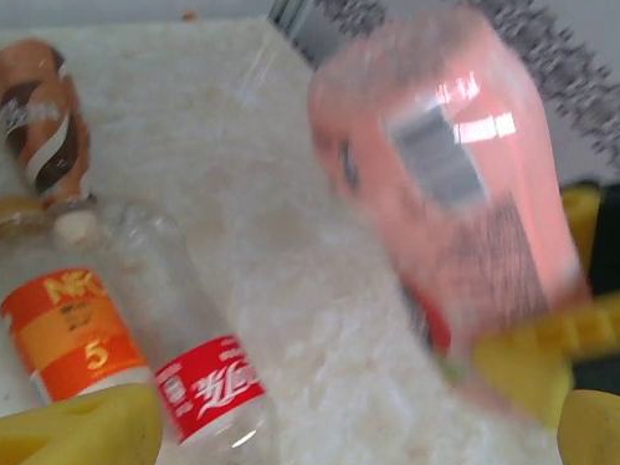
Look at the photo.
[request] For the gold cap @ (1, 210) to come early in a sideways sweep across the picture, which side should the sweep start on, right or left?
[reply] left
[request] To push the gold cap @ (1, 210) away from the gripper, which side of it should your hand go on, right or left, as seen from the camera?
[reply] right
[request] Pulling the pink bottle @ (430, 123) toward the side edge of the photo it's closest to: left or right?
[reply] right
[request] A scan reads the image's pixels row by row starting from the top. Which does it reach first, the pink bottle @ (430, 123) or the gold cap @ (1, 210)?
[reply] the pink bottle
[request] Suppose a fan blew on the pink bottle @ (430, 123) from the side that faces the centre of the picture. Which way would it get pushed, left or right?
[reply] right
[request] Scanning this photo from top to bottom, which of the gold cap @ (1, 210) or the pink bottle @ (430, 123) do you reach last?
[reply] the gold cap
